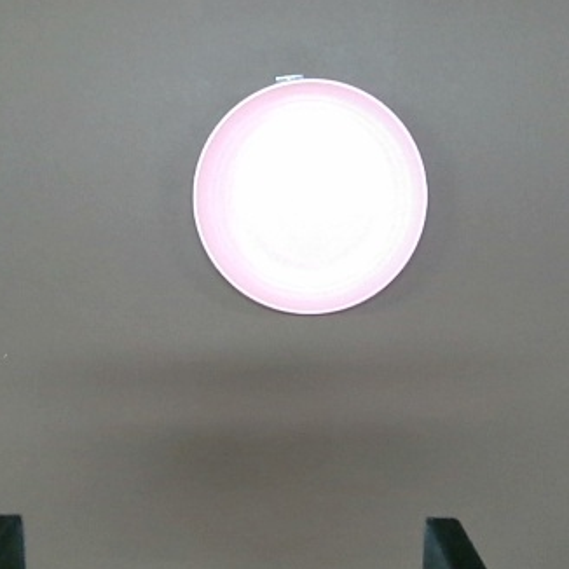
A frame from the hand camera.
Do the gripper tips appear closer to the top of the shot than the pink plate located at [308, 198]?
No.
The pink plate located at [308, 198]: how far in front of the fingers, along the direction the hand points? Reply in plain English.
Along the tool axis, the pink plate sits beyond the tool tip by 43.8 centimetres.
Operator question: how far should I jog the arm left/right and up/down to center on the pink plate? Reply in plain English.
For a straight-on approach to the pink plate, shift the end effector 4.4 centimetres to the right and 9.3 centimetres up.
